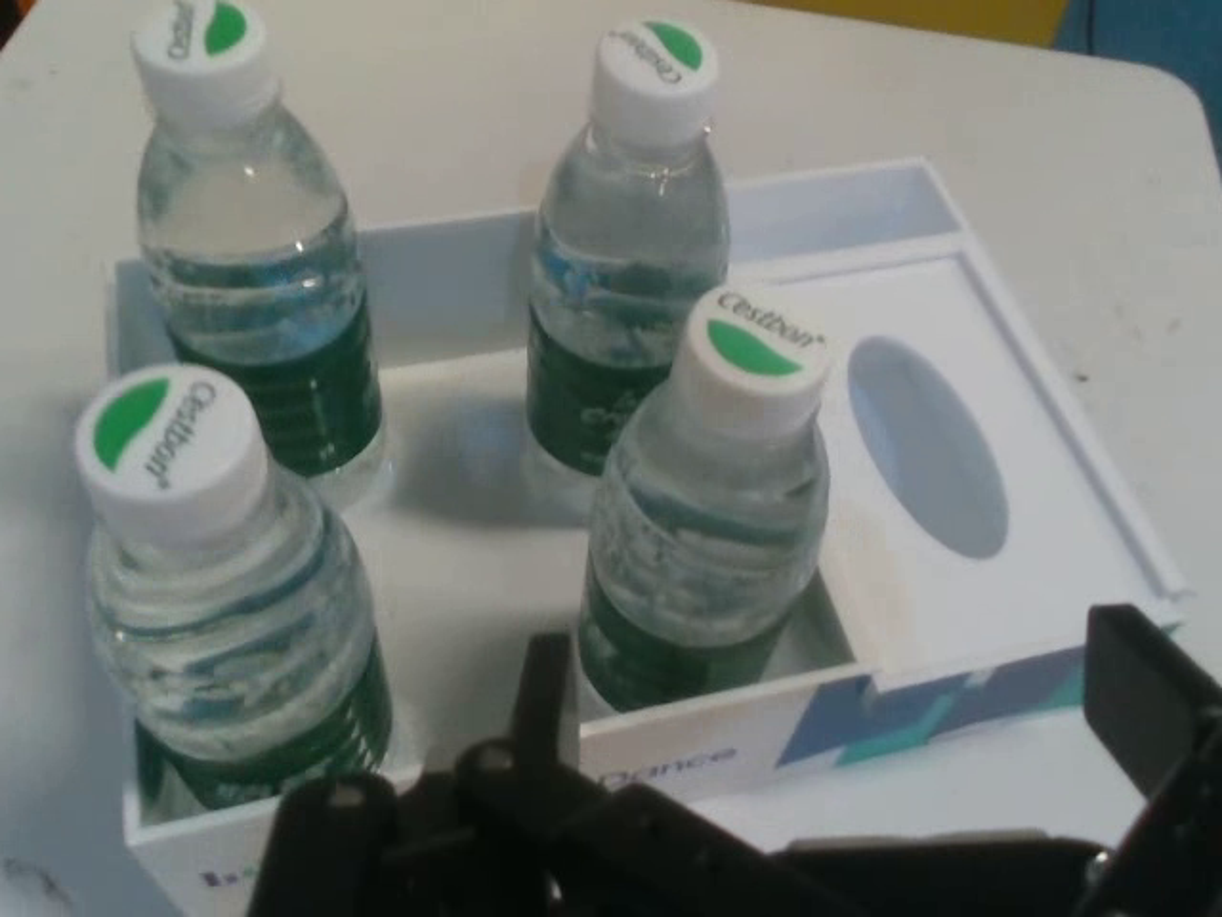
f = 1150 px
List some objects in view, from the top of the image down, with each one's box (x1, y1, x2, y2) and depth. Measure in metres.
1. clear plastic water bottle: [134, 0, 384, 504]; 0.304 m
2. clear plastic water bottle: [527, 21, 729, 522]; 0.315 m
3. white storage box: [111, 160, 1186, 913]; 0.370 m
4. clear plastic water bottle: [579, 288, 829, 711]; 0.261 m
5. clear plastic water bottle: [74, 365, 391, 808]; 0.235 m

